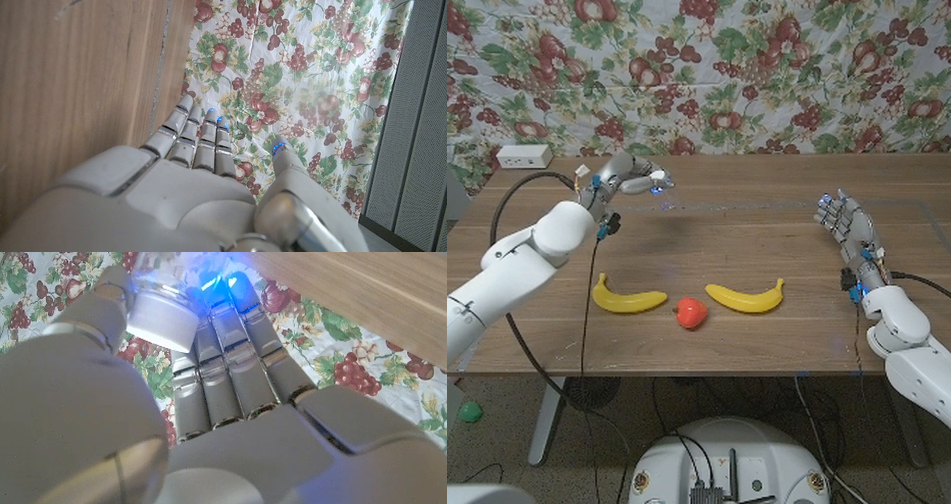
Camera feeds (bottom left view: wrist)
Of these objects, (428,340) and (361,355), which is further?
(361,355)

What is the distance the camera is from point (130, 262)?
588 mm

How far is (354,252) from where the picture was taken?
28.4 cm

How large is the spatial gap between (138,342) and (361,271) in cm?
48.6

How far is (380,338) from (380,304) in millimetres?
131

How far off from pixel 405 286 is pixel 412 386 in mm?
245

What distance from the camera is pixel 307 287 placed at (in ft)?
1.473

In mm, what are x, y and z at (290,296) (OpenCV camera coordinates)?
(146, -165, 494)

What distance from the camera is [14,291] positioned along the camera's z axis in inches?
27.10

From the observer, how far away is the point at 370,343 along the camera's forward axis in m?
0.464

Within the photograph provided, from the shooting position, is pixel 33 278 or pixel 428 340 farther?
pixel 33 278

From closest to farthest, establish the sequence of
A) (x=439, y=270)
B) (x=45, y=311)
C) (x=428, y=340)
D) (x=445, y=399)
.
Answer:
(x=439, y=270)
(x=428, y=340)
(x=445, y=399)
(x=45, y=311)

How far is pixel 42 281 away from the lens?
26.10 inches

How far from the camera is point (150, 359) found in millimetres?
559

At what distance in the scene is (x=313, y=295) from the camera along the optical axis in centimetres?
46.0

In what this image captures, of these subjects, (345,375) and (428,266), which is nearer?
(428,266)

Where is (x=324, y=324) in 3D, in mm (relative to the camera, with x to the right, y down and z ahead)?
(214, -106, 480)

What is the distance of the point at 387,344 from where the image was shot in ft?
1.508

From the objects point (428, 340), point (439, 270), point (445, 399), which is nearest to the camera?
point (439, 270)

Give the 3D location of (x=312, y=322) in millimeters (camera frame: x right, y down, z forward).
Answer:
(190, -109, 484)

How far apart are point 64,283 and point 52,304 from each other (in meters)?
0.064

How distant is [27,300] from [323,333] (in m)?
0.834

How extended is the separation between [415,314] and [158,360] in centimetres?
49.2
